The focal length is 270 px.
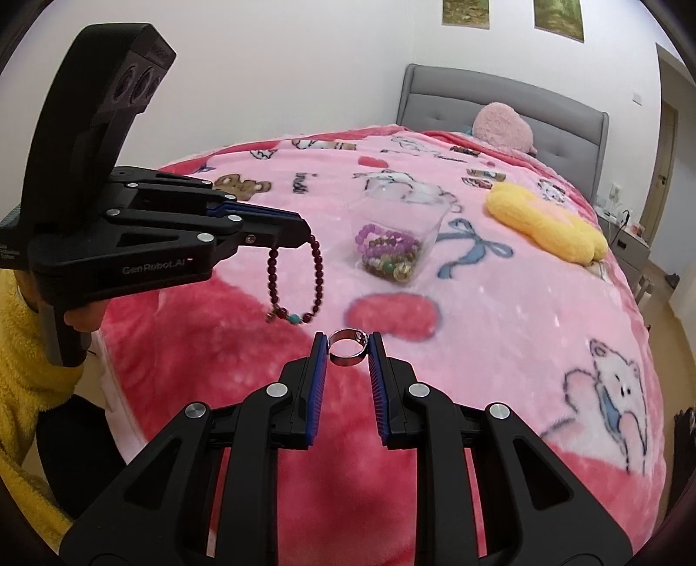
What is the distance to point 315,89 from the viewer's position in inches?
46.01

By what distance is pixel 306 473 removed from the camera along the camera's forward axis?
0.380ft

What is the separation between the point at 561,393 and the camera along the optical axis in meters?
0.152

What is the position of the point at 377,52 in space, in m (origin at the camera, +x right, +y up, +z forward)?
(0.214, 1.494, 1.323)

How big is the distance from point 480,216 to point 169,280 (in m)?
0.517

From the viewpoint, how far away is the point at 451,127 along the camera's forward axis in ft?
5.034

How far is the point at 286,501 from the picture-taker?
10.1 cm

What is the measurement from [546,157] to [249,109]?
5.542 feet

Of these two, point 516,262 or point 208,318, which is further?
point 516,262

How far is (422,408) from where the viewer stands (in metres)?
0.070

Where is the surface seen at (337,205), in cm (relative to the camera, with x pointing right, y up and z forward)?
(-1.4, 11.3, 42.2)

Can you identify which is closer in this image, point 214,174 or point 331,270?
point 331,270

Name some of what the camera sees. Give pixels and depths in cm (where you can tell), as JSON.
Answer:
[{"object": "silver ring", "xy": [347, 347]}, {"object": "yellow pillow", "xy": [544, 227], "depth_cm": 38.3}, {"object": "bracelet", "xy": [296, 283]}, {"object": "blanket", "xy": [500, 314], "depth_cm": 23.4}, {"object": "bead box", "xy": [394, 244], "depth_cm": 27.1}]

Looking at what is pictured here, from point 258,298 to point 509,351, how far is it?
23.1cm

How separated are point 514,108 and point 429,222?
164.5cm

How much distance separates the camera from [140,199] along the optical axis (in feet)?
0.359

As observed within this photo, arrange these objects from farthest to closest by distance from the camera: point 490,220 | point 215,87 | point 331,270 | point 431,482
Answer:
point 215,87 > point 490,220 > point 331,270 > point 431,482

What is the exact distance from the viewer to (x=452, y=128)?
5.008ft
